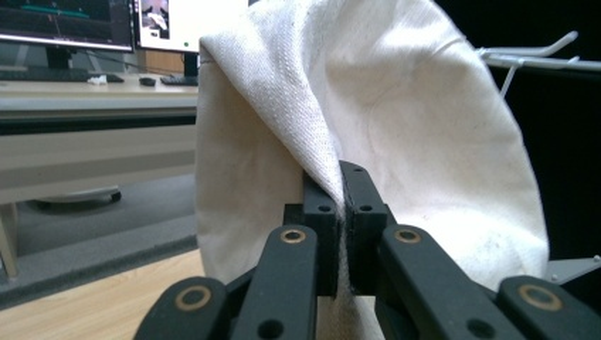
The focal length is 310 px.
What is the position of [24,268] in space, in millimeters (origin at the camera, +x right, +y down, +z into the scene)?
(-1130, 402, 1251)

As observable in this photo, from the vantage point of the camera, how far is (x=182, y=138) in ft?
4.76

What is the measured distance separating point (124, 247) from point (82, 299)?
1127 mm

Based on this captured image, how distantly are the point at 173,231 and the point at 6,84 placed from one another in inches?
35.24

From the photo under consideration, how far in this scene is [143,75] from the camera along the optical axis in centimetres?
165.2

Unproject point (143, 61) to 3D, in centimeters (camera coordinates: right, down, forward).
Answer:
(-89.4, -61.9, 174.1)

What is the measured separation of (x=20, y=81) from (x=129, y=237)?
79.0 cm

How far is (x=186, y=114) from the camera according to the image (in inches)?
48.09

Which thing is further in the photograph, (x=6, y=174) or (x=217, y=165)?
(x=6, y=174)

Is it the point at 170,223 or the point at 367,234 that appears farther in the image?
the point at 170,223

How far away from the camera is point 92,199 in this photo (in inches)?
66.86

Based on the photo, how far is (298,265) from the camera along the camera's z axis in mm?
63

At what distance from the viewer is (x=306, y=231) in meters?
0.07

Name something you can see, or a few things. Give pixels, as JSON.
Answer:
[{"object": "rack", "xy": [539, 60]}, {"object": "hat", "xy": [396, 121]}]

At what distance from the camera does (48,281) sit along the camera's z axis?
1.21 m

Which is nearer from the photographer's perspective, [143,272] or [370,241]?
[370,241]

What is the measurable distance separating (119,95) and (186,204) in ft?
2.72

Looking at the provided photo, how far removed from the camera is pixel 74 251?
136.9 cm
